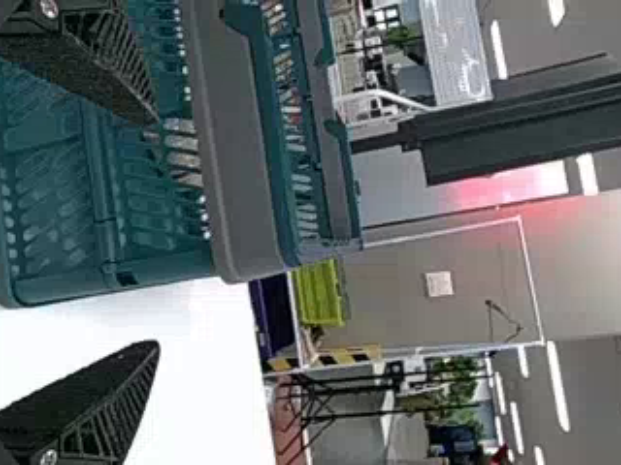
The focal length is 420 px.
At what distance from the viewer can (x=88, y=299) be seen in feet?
1.377

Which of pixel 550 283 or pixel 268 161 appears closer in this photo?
pixel 268 161

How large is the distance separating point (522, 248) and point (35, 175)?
6.889 feet

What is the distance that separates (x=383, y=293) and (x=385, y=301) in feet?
0.141

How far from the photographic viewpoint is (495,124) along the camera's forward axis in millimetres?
1440

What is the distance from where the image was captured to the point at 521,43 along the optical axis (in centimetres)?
472.3

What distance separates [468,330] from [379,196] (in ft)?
2.769

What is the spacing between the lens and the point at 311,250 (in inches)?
12.78

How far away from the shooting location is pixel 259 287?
1872 mm

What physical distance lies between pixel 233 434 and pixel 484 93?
1.362 m

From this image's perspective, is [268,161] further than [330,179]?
No

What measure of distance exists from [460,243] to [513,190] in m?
0.377

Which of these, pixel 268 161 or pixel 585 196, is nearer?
pixel 268 161

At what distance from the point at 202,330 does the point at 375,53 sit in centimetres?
902.1

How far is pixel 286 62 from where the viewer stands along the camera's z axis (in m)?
0.585

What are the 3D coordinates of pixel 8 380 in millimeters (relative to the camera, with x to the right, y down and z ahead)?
(-231, 114, 331)

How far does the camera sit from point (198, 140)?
0.285 meters

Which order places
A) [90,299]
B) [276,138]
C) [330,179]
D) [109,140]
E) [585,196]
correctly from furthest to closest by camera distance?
[585,196]
[330,179]
[90,299]
[109,140]
[276,138]

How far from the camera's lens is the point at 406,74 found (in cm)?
847.2

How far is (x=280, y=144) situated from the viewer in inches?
10.92

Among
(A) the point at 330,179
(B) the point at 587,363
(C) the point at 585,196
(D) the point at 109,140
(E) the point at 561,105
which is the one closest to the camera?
(D) the point at 109,140

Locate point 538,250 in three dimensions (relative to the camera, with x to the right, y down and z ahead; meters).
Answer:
(1.148, 0.093, 2.065)

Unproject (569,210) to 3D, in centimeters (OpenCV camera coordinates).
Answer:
(128.8, -11.1, 202.8)
